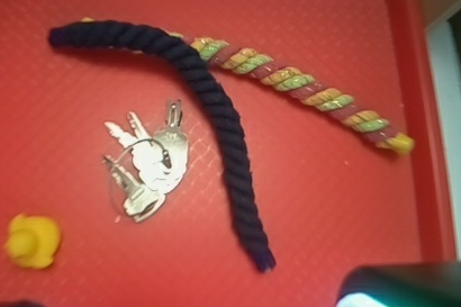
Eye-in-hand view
Input: distance camera the yellow rubber duck
Give it in centimetres.
Output: 21.6
Input: Would a 1.5 centimeters slot accommodate the yellow rubber duck widthwise?
Output: No
